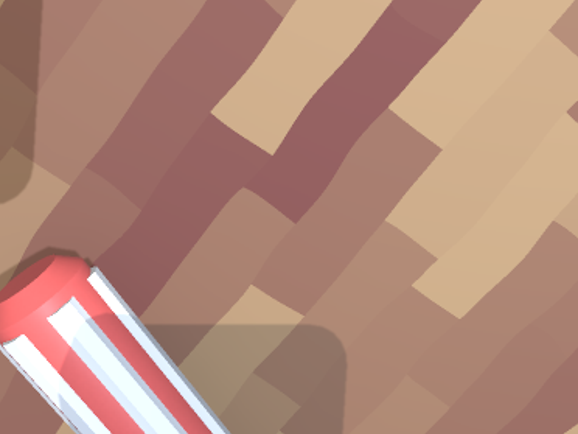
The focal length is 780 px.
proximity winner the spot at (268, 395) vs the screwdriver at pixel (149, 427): the screwdriver at pixel (149, 427)
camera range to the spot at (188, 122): 12.3 cm
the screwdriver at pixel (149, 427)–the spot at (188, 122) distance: 4.8 cm
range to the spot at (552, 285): 13.5 cm
